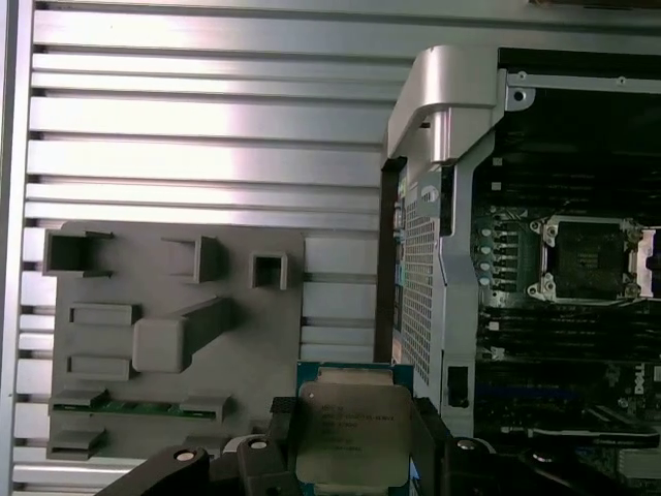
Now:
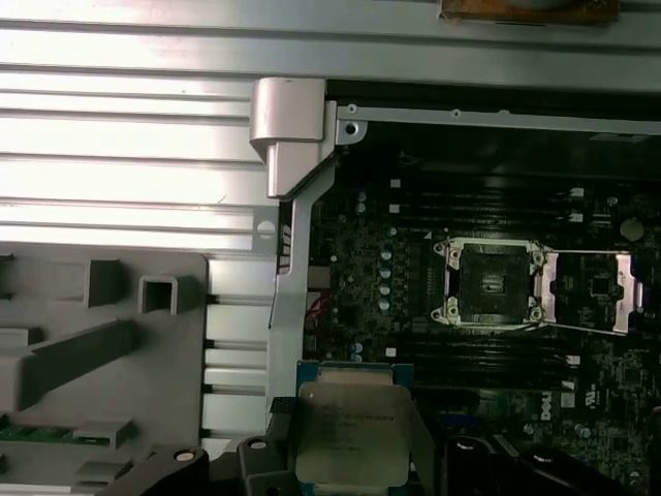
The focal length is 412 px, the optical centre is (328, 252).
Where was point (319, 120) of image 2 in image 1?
[493, 86]
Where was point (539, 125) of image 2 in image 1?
out of view
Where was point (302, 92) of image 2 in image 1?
[475, 59]
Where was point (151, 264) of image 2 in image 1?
[249, 241]
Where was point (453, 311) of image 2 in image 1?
[551, 287]
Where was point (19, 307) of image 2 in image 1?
[118, 284]
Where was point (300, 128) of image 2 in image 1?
[473, 94]
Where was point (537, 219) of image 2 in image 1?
[630, 198]
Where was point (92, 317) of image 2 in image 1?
[191, 294]
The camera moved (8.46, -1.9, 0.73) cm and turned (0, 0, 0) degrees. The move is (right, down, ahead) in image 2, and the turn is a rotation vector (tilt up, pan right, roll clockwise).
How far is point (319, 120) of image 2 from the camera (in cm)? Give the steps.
In image 1: (493, 86)
Lens distortion: small
Corrected for the turn = (493, 86) rotated by (0, 0, 0) degrees = (493, 86)
Parallax in x = 493 - 319 = 174 px
Pixels from centre = 493 - 328 = 165 px
Depth = (focal length × move right - pixels from centre × move ahead) / parallax = (412 × 8.46 - 165 × 0.73) / 174 = (3485.52 - 120.45) / 174 = 3365.07 / 174 = 19.3 cm
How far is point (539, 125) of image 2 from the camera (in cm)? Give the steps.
In image 1: out of view, so can't triangulate
Depth ≈ 19.4 cm
